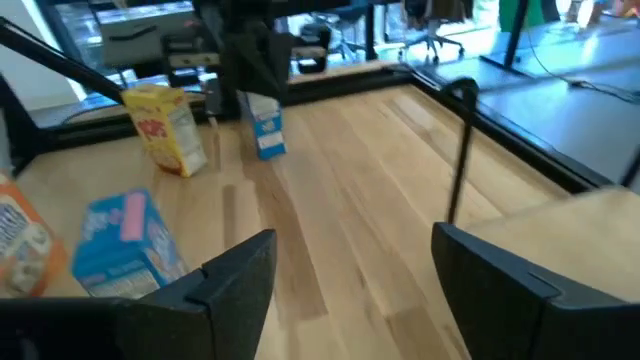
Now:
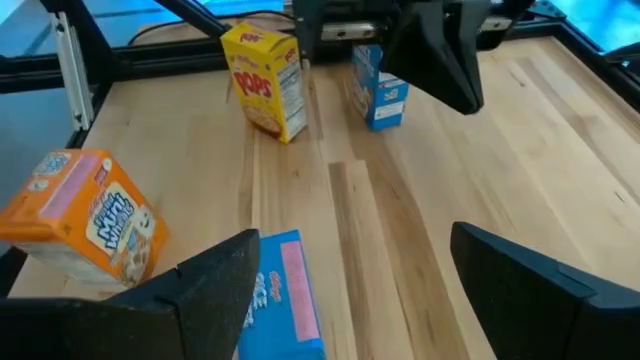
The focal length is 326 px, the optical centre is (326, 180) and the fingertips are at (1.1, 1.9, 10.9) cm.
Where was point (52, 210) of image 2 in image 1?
out of view
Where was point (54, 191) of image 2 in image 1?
out of view
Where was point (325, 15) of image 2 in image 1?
[170, 50]
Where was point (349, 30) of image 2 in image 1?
[192, 58]
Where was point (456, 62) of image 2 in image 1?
[266, 67]
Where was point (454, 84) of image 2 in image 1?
[265, 80]
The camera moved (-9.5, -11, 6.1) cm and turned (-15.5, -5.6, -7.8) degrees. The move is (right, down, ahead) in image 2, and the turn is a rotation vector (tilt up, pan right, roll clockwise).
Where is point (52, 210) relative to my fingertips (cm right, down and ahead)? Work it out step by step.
In image 1: out of view, so can't triangulate
Depth by eye ≈ 21.0 cm
Right of the camera ≈ -17.9 cm
Down from the camera ≈ 1.9 cm
From the fingertips = (right, down, depth) − fingertips = (-17.9, 1.9, 21.0) − (1.1, 1.9, 10.9) = (-19.0, 0.0, 10.1) cm
Is that point where the fingertips would close? no
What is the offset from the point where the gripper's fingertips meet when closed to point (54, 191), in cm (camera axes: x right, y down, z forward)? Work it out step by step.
In image 1: out of view, so can't triangulate
Depth by eye ≈ 21.8 cm
Right of the camera ≈ -18.5 cm
Down from the camera ≈ 0.7 cm
From the fingertips = (right, down, depth) − fingertips = (-18.5, 0.7, 21.8) − (1.1, 1.9, 10.9) = (-19.6, -1.2, 10.9) cm
Is that point where the fingertips would close? no
